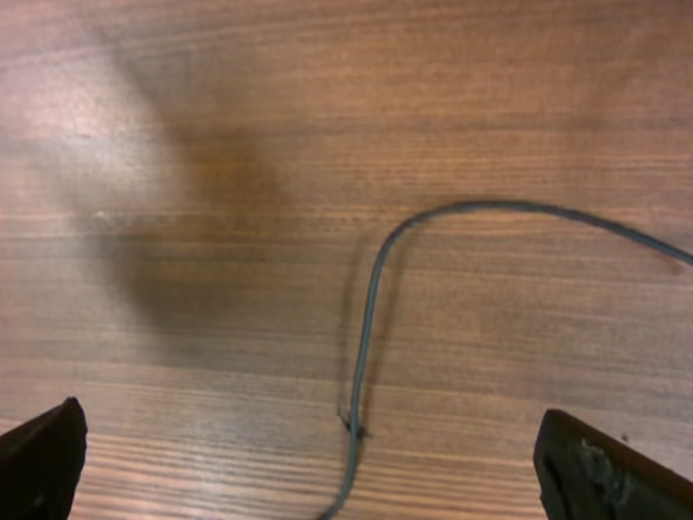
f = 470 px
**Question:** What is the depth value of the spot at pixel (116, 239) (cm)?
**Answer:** 26.8 centimeters

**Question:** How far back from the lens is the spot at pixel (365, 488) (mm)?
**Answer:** 262 millimeters

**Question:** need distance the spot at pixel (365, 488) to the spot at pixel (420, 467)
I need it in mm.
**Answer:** 33 millimeters

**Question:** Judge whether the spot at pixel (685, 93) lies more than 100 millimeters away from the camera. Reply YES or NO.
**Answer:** YES

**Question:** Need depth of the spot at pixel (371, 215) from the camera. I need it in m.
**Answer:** 0.249 meters

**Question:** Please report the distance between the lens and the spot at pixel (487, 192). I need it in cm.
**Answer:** 24.1 centimeters

